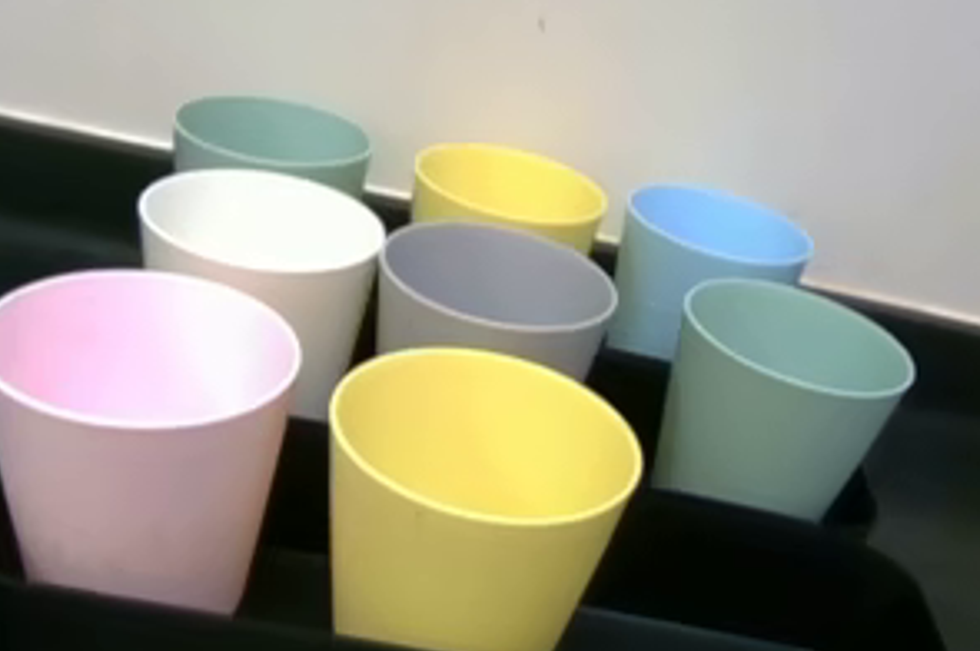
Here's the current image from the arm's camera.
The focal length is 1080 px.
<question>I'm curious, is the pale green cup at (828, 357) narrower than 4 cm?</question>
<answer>no</answer>
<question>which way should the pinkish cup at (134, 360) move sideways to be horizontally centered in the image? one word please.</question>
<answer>right</answer>
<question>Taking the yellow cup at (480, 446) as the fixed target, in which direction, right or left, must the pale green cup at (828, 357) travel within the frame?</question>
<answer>left</answer>
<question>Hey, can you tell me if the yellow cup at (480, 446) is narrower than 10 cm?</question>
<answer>yes</answer>
